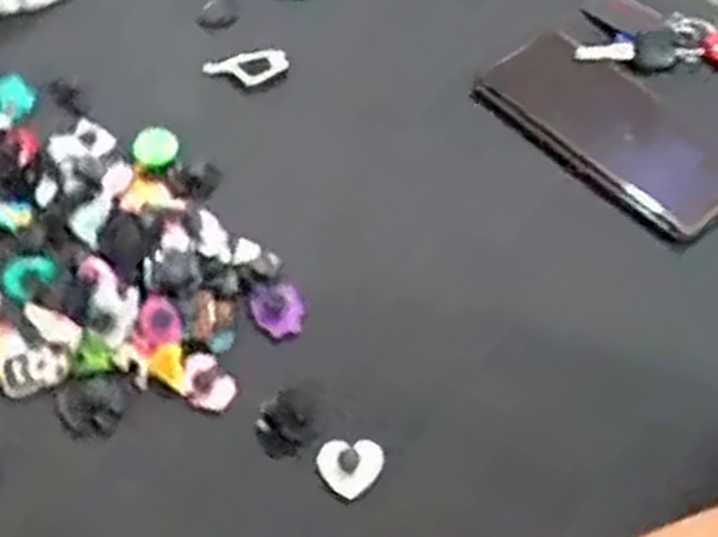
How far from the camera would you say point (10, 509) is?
49.4 centimetres

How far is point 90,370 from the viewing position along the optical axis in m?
0.515

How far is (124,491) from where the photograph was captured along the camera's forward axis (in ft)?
1.652

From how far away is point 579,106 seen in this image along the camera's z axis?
653 millimetres

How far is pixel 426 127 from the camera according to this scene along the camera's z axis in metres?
0.643

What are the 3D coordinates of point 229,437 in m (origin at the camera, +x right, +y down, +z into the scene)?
(-0.061, 0.080, 0.514)

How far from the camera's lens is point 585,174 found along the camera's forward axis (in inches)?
24.15

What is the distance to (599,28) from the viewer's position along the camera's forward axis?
66.5 cm

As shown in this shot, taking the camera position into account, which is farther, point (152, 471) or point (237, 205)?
point (237, 205)

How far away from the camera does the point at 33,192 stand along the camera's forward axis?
58.8cm

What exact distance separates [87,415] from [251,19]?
30.2 centimetres

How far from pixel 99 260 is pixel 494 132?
0.770 feet

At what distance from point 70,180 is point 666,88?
0.350 metres

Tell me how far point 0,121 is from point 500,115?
285 mm

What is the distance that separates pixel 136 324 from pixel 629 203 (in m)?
0.280

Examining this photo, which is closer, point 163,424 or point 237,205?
point 163,424

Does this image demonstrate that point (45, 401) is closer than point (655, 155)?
Yes

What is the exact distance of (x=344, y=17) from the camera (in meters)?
0.706

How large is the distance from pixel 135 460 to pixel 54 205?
0.156 m

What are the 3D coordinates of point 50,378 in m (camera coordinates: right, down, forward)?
(-0.146, 0.052, 0.517)

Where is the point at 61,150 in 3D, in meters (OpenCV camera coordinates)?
(-0.164, -0.065, 0.602)
